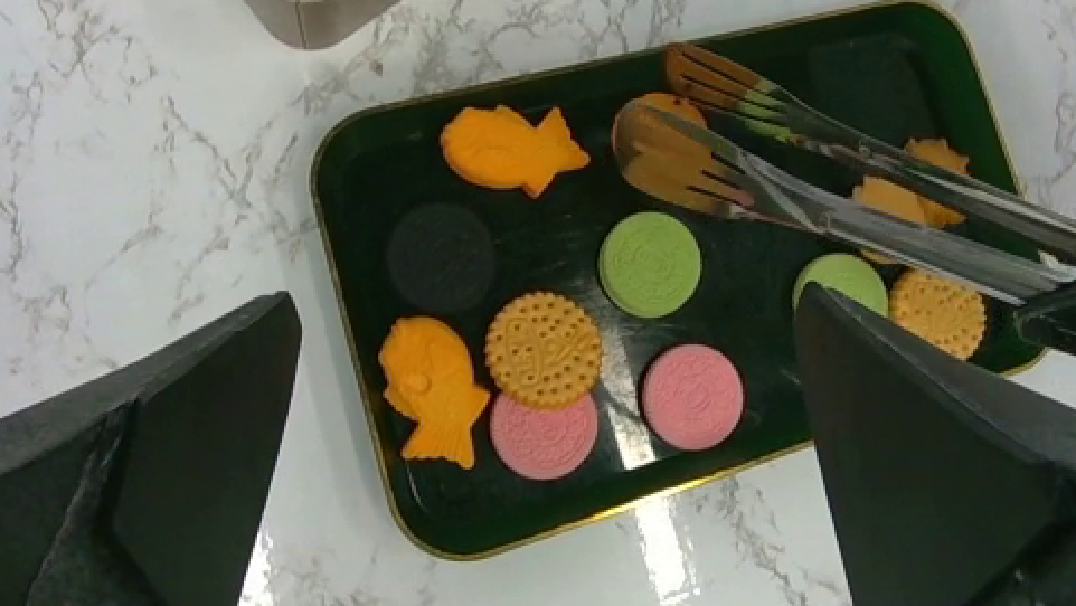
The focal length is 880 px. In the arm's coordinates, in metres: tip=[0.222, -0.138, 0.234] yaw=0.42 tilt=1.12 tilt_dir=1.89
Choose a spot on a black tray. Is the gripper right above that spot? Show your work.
Black tray: at (889, 68)
Spot straight below the gripper: (444, 366)
Gap right in the image ~ 0.216 m
Gap up in the image ~ 0.146 m
Image right, in the arm's axes = (cos(yaw), sin(yaw)) = (cos(0.42), sin(0.42)) = (0.913, 0.408)
Image up, in the arm's axes = (-sin(yaw), cos(yaw)) = (-0.408, 0.913)
Move = gap right * image right + gap up * image up = 0.216 * (0.913, 0.408) + 0.146 * (-0.408, 0.913) = (0.138, 0.221) m
Goal = tip + move = (0.222, -0.138) + (0.138, 0.221) = (0.360, 0.083) m
Length of the move = sqrt(0.138**2 + 0.221**2) = 0.261 m
Lined up (within 0.02 m)? 0.261 >= 0.02, so no
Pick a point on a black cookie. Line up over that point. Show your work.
Black cookie: at (441, 247)
Spot straight below the gripper: (444, 366)
Gap right in the image ~ -0.002 m
Gap up in the image ~ 0.048 m
Image right, in the arm's axes = (cos(yaw), sin(yaw)) = (cos(0.42), sin(0.42)) = (0.913, 0.408)
Image up, in the arm's axes = (-sin(yaw), cos(yaw)) = (-0.408, 0.913)
Move = gap right * image right + gap up * image up = -0.002 * (0.913, 0.408) + 0.048 * (-0.408, 0.913) = (-0.021, 0.043) m
Goal = tip + move = (0.222, -0.138) + (-0.021, 0.043) = (0.201, -0.095) m
Length of the move = sqrt((-0.021)**2 + 0.043**2) = 0.048 m
Lined up to begin with (within 0.02 m)? 0.048 >= 0.02, so no
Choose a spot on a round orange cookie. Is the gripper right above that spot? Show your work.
Round orange cookie: at (542, 341)
Spot straight below the gripper: (444, 366)
Gap right in the image ~ 0.040 m
Gap up in the image ~ 0.011 m
Image right, in the arm's axes = (cos(yaw), sin(yaw)) = (cos(0.42), sin(0.42)) = (0.913, 0.408)
Image up, in the arm's axes = (-sin(yaw), cos(yaw)) = (-0.408, 0.913)
Move = gap right * image right + gap up * image up = 0.040 * (0.913, 0.408) + 0.011 * (-0.408, 0.913) = (0.032, 0.026) m
Goal = tip + move = (0.222, -0.138) + (0.032, 0.026) = (0.254, -0.112) m
Length of the move = sqrt(0.032**2 + 0.026**2) = 0.041 m
Lined up (within 0.02 m)? 0.041 >= 0.02, so no
